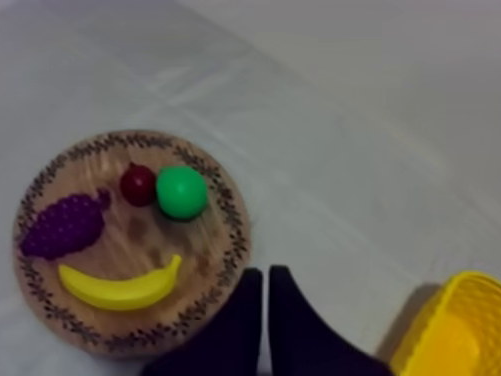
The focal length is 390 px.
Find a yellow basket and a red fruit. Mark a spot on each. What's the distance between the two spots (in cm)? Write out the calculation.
Yellow basket: pixel (474, 337), depth ≈ 46.0 cm
Red fruit: pixel (138, 179), depth ≈ 45.1 cm
Gap across the image ≈ 49.0 cm
Depth gap = 46.0 − 45.1 = 0.9 cm
Total distance = √(gap across the image² + depth gap²) = √(49.0² + 0.9²) = 49.0 cm
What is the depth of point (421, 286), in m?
0.497
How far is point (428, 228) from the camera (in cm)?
54.5
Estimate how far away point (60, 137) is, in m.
0.499
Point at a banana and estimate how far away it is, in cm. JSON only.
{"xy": [131, 294], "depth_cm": 38.8}
